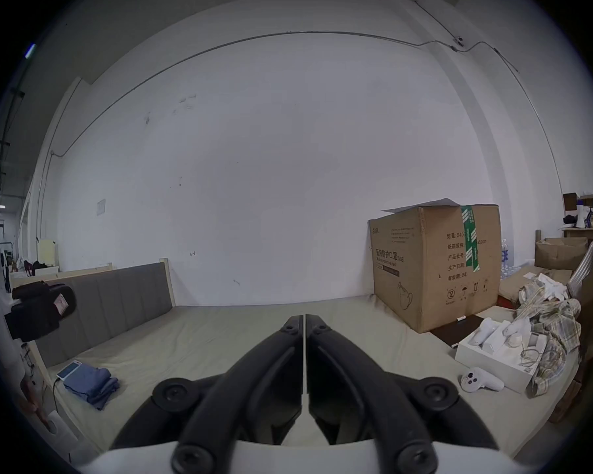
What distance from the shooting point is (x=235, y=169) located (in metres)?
1.228

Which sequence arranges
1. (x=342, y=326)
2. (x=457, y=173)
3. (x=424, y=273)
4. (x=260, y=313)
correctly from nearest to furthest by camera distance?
(x=424, y=273) → (x=342, y=326) → (x=260, y=313) → (x=457, y=173)

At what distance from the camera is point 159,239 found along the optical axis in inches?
49.53

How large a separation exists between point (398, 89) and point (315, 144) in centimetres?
103.7

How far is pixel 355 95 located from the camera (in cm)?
118.0

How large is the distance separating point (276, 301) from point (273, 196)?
2.295 ft

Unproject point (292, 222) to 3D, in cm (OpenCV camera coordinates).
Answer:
(-2.5, -9.4, 120.1)

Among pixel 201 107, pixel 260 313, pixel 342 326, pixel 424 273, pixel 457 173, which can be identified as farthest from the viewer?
pixel 201 107

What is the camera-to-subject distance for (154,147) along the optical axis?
128.3 centimetres

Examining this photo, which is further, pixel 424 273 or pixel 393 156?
pixel 393 156

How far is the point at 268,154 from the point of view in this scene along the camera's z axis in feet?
3.989

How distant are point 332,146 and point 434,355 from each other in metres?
1.297

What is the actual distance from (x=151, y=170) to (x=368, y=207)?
1.831m

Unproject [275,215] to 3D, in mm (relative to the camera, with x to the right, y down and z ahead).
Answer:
(-134, -142, 1208)

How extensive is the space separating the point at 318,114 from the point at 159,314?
1.846m

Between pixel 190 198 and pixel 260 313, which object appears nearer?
pixel 260 313

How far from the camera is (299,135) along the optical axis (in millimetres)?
1204

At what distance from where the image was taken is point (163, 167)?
50.01 inches

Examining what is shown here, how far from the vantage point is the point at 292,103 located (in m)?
1.211

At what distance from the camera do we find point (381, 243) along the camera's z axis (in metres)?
0.990

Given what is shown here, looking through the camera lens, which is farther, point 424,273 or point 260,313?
point 260,313

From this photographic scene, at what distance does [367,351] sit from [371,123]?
1449 mm

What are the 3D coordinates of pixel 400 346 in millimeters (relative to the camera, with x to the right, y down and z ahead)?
(364, 386, 514)
